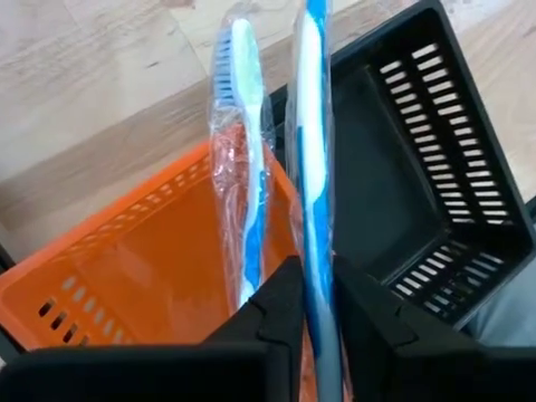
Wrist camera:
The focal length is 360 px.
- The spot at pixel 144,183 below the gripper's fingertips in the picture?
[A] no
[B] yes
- A
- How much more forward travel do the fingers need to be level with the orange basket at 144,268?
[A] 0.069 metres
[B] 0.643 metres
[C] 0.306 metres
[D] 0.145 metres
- A
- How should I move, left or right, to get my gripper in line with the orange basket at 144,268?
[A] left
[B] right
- A
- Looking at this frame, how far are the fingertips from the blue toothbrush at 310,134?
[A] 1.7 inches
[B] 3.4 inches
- A
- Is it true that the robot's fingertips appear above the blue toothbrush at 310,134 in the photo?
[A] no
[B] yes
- A
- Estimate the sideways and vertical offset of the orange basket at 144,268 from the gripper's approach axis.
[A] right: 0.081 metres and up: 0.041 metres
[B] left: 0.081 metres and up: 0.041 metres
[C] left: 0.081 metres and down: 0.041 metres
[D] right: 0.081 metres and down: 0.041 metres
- C
